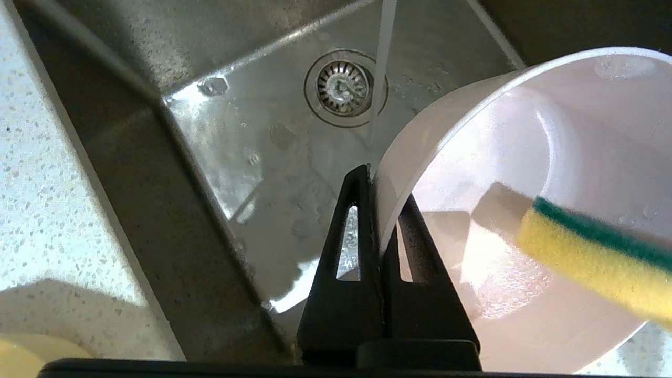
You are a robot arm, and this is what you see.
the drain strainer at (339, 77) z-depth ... 48.6 centimeters.
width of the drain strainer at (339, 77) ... 9.6 centimeters.
